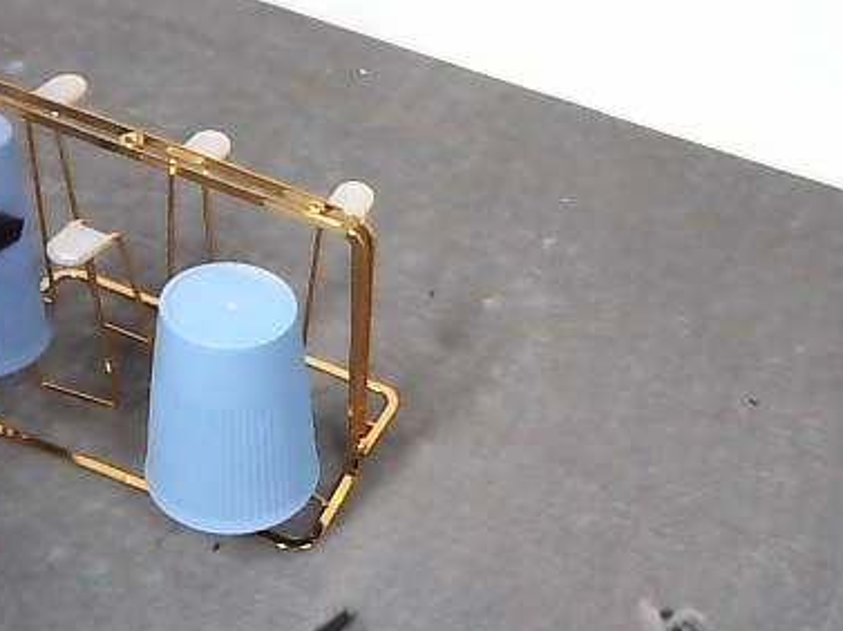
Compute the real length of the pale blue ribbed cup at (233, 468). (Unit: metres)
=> Probably 0.123m.
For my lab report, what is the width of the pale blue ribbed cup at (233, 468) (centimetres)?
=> I'd put it at 6.7cm.
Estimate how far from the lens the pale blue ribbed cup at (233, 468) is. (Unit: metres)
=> It's 0.442m away.
